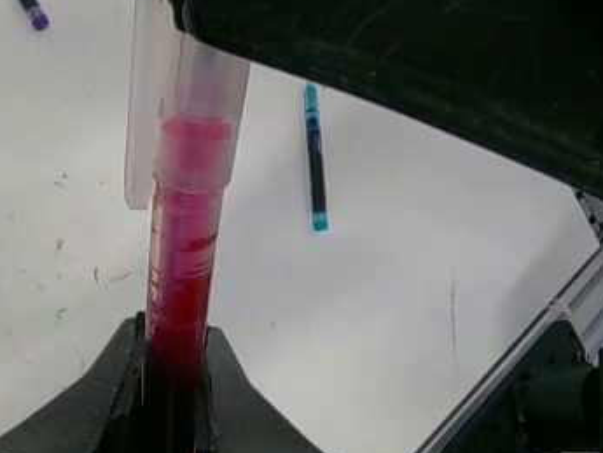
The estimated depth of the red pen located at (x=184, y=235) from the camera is 98 mm.
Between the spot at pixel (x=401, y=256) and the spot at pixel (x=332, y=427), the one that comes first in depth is the spot at pixel (x=332, y=427).
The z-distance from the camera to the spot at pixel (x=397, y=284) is 532 mm.
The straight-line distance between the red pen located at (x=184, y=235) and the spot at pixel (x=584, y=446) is 506 mm.
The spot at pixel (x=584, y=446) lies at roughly 523 mm from the camera.
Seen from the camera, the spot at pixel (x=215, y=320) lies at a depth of 424 mm.
